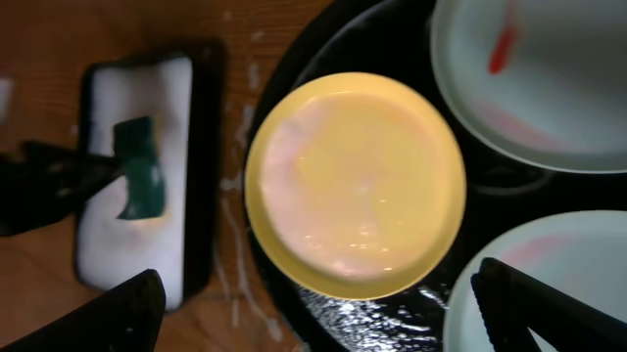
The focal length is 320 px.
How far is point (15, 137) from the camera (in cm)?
53.1
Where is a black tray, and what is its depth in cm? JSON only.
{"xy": [366, 37], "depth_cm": 26.8}
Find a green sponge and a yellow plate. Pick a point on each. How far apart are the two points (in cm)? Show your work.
Green sponge: at (133, 140), depth ≈ 35.3 cm
Yellow plate: at (364, 83), depth ≈ 25.6 cm
Difference in the image plane ≈ 24.4 cm
Depth difference = 35.3 - 25.6 = 9.7 cm
Distance = √(difference in the image plane² + depth difference²) = √(24.4² + 9.7²) = 26.3 cm
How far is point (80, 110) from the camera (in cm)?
38.8
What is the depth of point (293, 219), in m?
0.294
